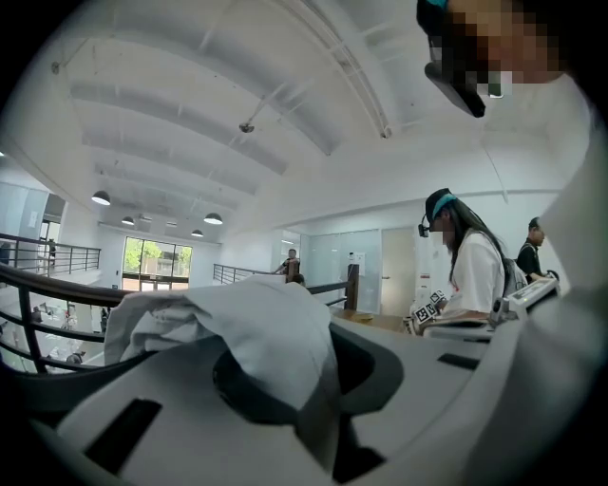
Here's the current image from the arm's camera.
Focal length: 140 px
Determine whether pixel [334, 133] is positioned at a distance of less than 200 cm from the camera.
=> no
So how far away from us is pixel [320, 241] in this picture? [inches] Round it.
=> 194
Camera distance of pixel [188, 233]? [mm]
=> 5117
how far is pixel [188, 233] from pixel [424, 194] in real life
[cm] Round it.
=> 741
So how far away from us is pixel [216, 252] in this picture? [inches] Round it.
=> 236
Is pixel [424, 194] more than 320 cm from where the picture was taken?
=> no
